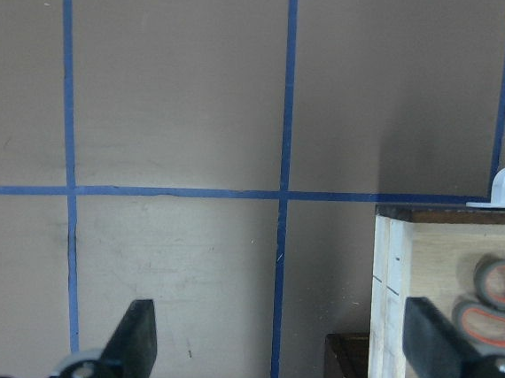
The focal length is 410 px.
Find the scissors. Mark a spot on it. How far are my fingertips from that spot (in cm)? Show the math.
Where the fingertips would meet: pixel (279, 302), depth ~ 15.9 cm
Scissors: pixel (493, 321), depth ~ 36.5 cm
Ahead = object depth - fingertip depth = 36.5 - 15.9 = 20.6 cm
Right of the fingertips ~ 20.5 cm
Down from the fingertips ~ 6.8 cm
Total distance = sqrt(ahead**2 + right**2 + down**2) = sqrt(20.6**2 + 20.5**2 + 6.8**2) = 29.8 cm
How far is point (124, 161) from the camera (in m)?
0.461
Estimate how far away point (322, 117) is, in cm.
45.9
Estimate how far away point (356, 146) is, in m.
0.464
